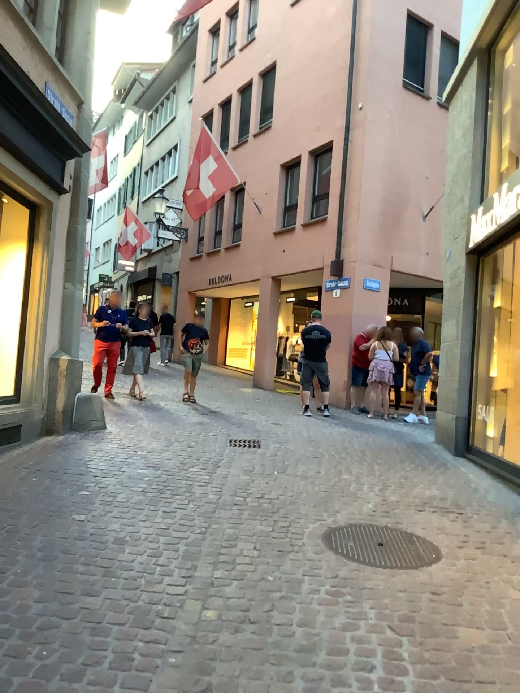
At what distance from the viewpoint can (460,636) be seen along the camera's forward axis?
2484 mm

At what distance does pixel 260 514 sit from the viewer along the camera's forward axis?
400cm

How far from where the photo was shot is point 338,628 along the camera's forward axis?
250 centimetres

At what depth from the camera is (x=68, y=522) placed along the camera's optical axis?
3.51 m

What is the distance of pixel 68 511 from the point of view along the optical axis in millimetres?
3693

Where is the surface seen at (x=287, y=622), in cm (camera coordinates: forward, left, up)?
(253, -12, -125)

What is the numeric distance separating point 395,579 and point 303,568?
49 centimetres

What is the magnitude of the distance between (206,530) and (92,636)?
4.41 ft

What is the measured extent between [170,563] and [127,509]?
898mm

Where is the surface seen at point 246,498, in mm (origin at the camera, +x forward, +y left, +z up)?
(4363, 95, -1208)

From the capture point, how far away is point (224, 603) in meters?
2.67

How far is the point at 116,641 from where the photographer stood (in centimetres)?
230

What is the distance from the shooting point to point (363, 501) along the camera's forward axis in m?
4.47

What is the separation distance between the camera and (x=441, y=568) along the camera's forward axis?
3.24 m

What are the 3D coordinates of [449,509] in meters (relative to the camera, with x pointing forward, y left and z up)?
(4.38, -1.45, -1.30)
